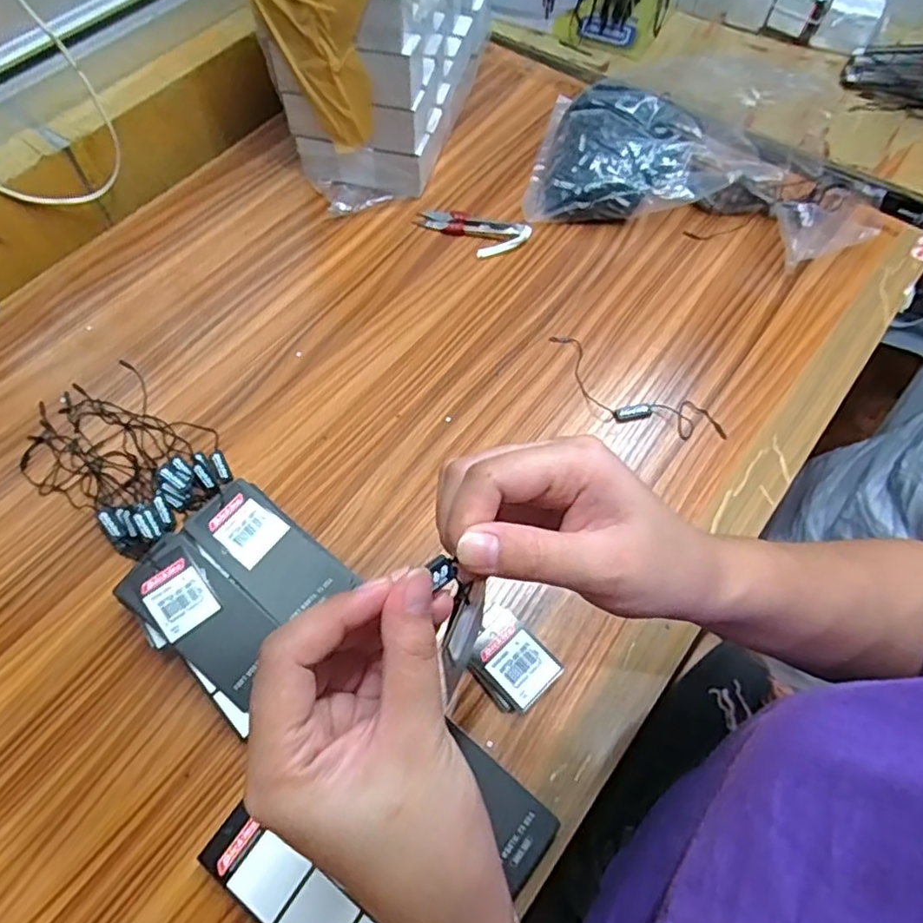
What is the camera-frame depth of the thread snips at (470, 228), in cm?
57.6
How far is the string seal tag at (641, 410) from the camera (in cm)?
48.9
